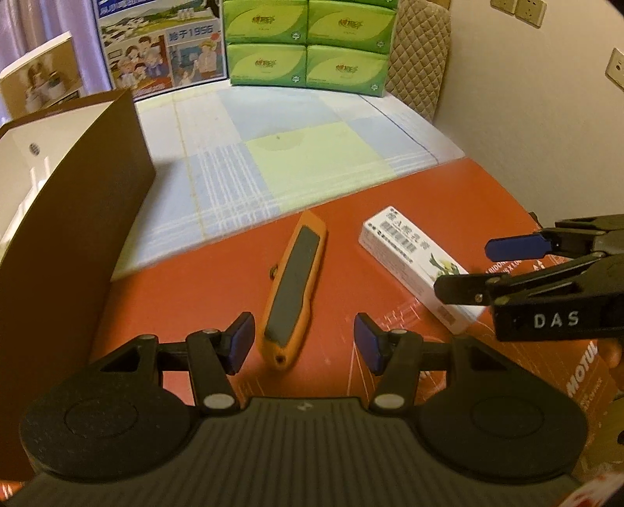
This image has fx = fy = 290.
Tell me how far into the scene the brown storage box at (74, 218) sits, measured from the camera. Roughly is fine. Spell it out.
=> Seven inches.
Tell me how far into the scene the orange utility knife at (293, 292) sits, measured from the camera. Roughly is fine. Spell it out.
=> Eight inches.
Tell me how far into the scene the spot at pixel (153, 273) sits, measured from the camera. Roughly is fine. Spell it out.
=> Nine inches.
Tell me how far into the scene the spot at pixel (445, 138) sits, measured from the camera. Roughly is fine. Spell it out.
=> Fifteen inches.
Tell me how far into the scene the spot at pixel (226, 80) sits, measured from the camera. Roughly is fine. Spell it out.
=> Eighteen inches.
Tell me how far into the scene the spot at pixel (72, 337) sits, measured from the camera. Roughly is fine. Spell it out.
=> Six inches.
